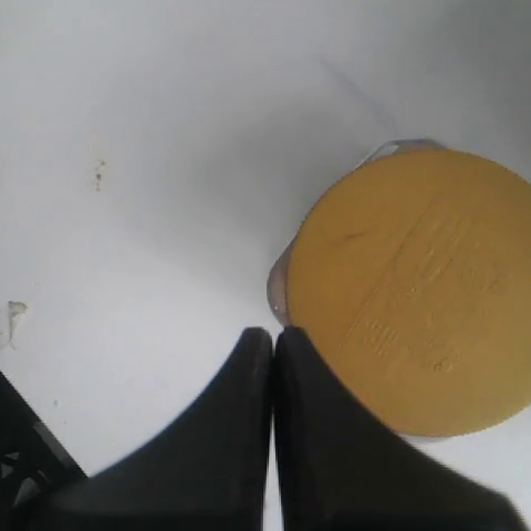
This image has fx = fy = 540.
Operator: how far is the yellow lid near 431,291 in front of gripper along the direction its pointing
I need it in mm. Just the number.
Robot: 59
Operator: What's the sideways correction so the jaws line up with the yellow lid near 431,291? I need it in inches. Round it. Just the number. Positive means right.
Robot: 2
